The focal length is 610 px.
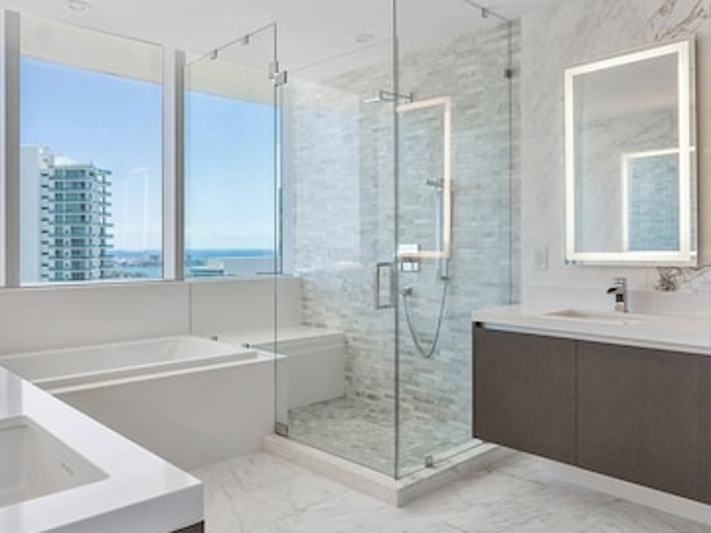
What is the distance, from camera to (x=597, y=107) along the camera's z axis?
3306 millimetres

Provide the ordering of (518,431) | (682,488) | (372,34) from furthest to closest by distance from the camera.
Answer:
1. (372,34)
2. (518,431)
3. (682,488)

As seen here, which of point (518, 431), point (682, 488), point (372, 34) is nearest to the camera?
point (682, 488)

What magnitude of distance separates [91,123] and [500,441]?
3116 mm

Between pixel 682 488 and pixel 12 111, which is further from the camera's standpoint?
pixel 12 111

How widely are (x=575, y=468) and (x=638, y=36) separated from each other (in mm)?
2150

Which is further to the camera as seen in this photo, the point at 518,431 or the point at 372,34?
the point at 372,34

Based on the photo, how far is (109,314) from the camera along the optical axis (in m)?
3.80

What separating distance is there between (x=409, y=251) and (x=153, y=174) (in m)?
1.95

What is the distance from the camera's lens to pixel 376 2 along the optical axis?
10.8 ft

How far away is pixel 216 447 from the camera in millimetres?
3311

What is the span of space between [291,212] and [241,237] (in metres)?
0.39

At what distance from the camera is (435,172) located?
3370 mm

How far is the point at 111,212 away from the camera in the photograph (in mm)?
3945

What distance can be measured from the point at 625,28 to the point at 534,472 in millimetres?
2306

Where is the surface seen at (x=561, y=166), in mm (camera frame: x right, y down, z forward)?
(1107, -547, 3474)

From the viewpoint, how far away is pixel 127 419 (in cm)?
299

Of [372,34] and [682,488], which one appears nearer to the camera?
[682,488]

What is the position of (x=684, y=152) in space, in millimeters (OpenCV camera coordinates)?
(1511, -531, 3023)

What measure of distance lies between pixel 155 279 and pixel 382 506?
2239 millimetres

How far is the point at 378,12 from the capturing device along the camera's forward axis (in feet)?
11.1

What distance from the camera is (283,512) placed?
2714 millimetres

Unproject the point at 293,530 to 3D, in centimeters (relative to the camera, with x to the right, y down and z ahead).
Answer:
(-27, 109, 255)
